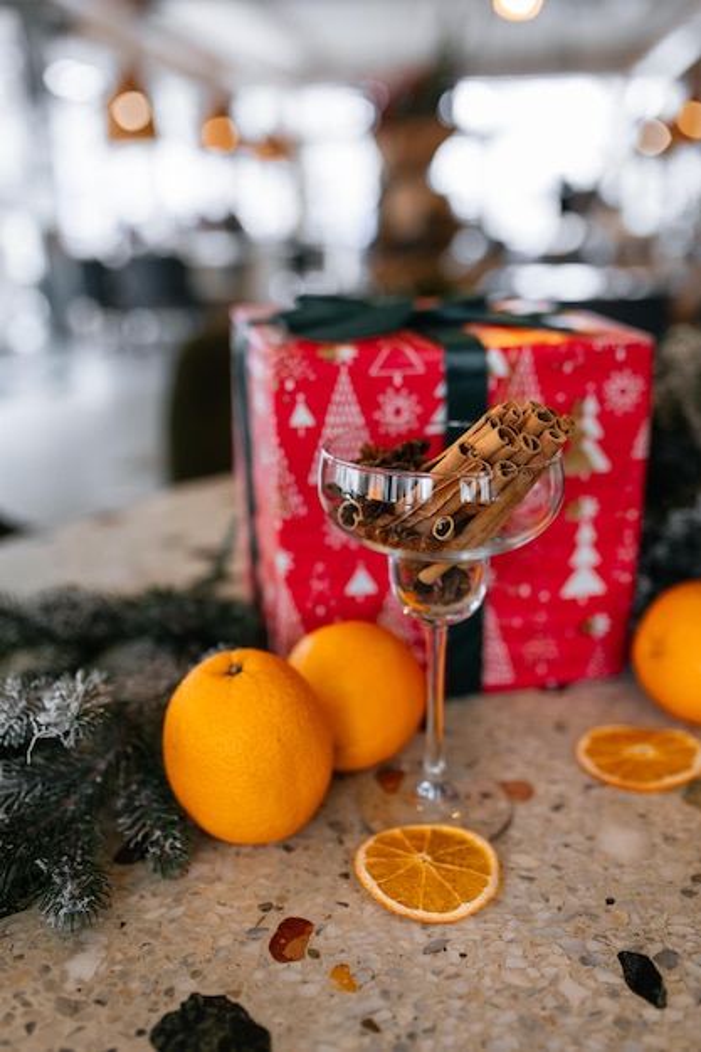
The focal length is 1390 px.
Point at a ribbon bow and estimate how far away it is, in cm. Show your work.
Pixel: (397, 318)
Edges: (273, 318), (558, 325)
Apparent size = sqrt((558 - 273)**2 + (325 - 318)**2) = 285 px
True size ~ 15.9 cm
Depth = focal length * true size / apparent size = 1390 * 15.9 / 285 = 77.5 cm
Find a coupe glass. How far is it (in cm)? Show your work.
Pixel: (434, 597)
Edges: (434, 469), (437, 819)
Apparent size = sqrt((437 - 434)**2 + (819 - 469)**2) = 350 px
True size ~ 16.5 cm
Depth = focal length * true size / apparent size = 1390 * 16.5 / 350 = 65.5 cm
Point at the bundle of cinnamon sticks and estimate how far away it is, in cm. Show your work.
Pixel: (463, 484)
Edges: (367, 540), (570, 417)
Apparent size = sqrt((570 - 367)**2 + (540 - 417)**2) = 237 px
True size ~ 10.6 cm
Depth = focal length * true size / apparent size = 1390 * 10.6 / 237 = 62.2 cm
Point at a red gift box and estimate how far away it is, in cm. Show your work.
Pixel: (414, 399)
Edges: (236, 426), (639, 536)
Apparent size = sqrt((639 - 236)**2 + (536 - 426)**2) = 418 px
True size ~ 22.7 cm
Depth = focal length * true size / apparent size = 1390 * 22.7 / 418 = 75.5 cm
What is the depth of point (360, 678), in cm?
69.9
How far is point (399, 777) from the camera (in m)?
0.721
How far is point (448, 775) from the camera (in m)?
0.723
